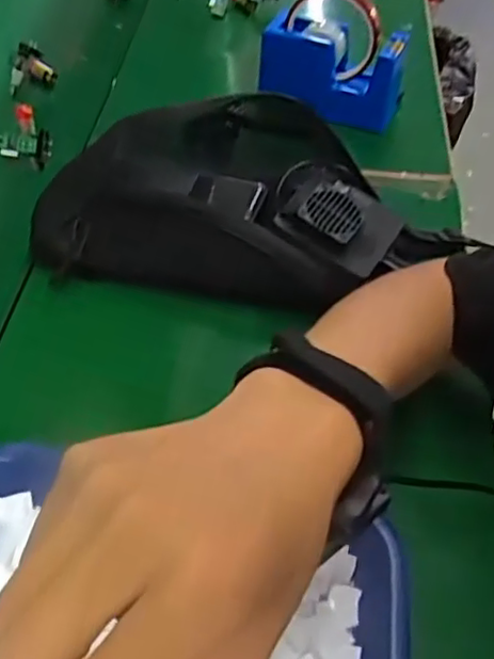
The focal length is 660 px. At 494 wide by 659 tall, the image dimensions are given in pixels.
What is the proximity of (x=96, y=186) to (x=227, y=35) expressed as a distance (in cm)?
39.3

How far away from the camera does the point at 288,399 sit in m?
0.25

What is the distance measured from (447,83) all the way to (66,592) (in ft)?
3.57

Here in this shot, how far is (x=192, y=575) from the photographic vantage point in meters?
0.16

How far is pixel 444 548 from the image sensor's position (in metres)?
0.41

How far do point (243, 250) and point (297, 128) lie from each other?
6.15 inches

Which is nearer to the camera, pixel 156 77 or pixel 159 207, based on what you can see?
pixel 159 207

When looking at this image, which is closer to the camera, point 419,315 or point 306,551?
point 306,551

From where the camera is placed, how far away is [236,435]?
221mm

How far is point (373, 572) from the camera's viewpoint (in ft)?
1.14

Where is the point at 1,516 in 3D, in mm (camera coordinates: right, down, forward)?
(-141, 108, 369)

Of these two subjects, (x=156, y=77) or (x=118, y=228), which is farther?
(x=156, y=77)

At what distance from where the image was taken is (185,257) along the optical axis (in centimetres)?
48.7

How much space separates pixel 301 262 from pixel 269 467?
0.907 feet

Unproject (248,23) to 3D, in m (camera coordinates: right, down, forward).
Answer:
(0.000, -0.371, 0.800)

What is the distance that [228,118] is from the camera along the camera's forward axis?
567mm

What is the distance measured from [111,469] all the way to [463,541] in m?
0.29

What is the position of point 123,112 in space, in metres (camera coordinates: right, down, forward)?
(-0.164, -0.287, 0.858)

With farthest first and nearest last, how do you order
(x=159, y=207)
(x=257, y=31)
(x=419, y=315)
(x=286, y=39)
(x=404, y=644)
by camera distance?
(x=257, y=31) > (x=286, y=39) > (x=159, y=207) > (x=419, y=315) > (x=404, y=644)

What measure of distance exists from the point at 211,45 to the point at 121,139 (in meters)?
0.31

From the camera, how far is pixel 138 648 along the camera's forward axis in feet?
0.49

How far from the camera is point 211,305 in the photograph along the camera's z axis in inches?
20.06

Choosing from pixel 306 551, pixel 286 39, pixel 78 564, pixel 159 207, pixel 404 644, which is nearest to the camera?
pixel 78 564
